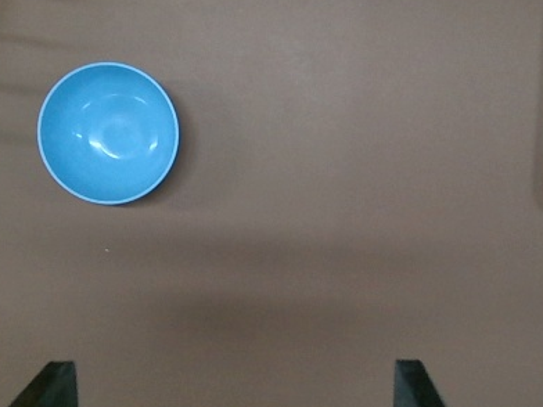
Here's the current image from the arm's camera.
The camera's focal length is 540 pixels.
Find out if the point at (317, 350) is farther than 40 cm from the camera yes
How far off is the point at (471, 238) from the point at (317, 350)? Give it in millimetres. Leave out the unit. 202
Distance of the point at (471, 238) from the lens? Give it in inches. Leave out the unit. 22.4
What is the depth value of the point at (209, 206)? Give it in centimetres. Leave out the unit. 56.6
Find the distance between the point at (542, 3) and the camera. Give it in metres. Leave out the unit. 0.540
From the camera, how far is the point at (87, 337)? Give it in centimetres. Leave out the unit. 58.4
